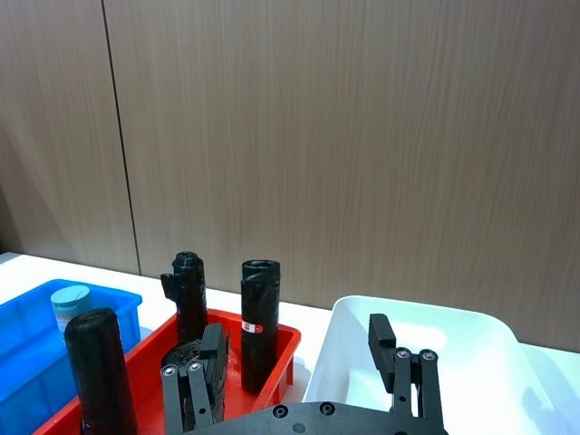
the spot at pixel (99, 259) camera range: 77.2cm.
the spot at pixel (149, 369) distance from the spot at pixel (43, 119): 56.3cm.
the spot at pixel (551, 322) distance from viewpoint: 52.9cm.
